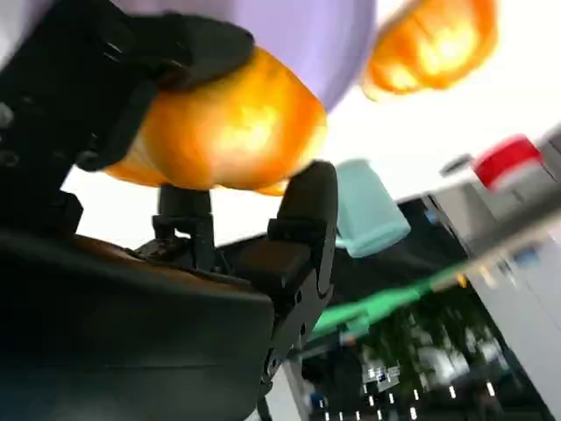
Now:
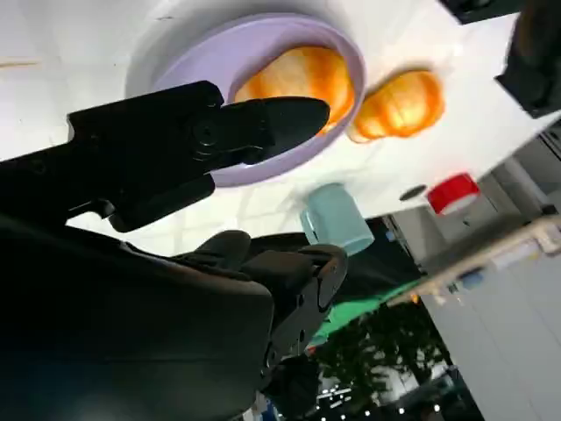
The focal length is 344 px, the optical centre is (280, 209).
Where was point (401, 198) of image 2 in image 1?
[441, 172]
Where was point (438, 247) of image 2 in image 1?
[486, 225]
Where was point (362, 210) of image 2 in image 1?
[391, 192]
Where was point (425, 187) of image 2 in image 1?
[470, 156]
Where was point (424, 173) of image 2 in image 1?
[470, 139]
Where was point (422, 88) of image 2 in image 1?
[466, 4]
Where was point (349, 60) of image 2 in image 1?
out of view
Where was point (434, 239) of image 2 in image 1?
[481, 217]
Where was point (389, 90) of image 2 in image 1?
[416, 16]
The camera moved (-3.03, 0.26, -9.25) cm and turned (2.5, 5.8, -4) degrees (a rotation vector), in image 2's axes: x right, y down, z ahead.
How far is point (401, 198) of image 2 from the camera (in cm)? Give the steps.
In image 1: (441, 172)
Lens distortion: small
Without the rotation = (441, 172) rotated by (-2.5, -5.8, 4) degrees = (402, 198)
Disparity in x = 402 - 401 = 1 px, too small to triangulate
Depth by eye ~ 67.7 cm
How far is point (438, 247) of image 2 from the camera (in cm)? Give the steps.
In image 1: (486, 225)
Lens distortion: small
Without the rotation = (486, 225) rotated by (-2.5, -5.8, 4) degrees = (440, 251)
Disparity in y = 251 - 247 = 4 px, too small to triangulate
Depth by eye ~ 185.5 cm
